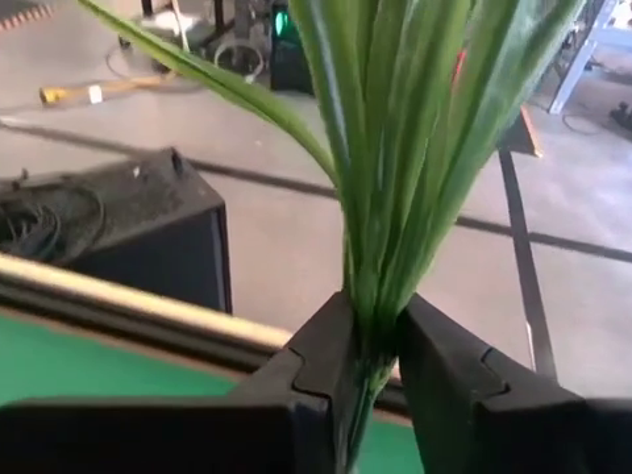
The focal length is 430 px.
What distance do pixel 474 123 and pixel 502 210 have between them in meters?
1.998

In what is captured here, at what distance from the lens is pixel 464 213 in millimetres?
1853

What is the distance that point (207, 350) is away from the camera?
31.4cm

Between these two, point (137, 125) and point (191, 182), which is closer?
point (191, 182)

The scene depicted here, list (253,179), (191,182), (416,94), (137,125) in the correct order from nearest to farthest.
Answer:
(416,94), (191,182), (253,179), (137,125)

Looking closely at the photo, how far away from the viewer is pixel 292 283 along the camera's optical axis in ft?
4.940

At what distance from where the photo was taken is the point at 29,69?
257.0 cm

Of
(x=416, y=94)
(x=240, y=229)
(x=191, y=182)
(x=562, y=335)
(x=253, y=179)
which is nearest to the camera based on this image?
(x=416, y=94)

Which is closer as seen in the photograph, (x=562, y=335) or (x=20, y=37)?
(x=562, y=335)

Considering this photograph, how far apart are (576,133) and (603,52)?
2.073ft

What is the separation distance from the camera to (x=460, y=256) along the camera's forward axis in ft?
5.408

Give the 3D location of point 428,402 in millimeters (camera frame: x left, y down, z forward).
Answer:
(-21, 31, 78)

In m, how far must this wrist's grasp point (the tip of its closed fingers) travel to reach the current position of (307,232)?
1.602

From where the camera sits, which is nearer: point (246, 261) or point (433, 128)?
point (433, 128)

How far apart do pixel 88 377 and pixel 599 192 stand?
241.5 centimetres

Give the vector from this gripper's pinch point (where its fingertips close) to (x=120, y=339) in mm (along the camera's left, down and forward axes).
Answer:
(162, 57, 217)

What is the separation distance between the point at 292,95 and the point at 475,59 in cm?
267.5

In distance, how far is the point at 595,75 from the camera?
281.2 centimetres

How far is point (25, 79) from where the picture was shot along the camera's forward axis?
2471 millimetres

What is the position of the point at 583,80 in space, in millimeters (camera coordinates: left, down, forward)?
(-1852, -1080, 2846)

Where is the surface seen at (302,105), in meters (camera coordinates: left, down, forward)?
(0.082, -0.794, 2.600)

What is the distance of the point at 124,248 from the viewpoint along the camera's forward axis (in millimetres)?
775

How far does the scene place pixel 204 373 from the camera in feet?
1.021

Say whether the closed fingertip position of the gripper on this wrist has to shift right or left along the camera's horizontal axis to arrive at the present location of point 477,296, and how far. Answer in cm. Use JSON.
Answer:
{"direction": "right", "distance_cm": 56.2}

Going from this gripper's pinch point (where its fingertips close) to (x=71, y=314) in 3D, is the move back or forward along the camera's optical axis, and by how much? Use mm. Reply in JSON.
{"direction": "forward", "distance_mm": 219}

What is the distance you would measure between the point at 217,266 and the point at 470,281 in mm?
986

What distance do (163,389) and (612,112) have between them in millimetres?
3460
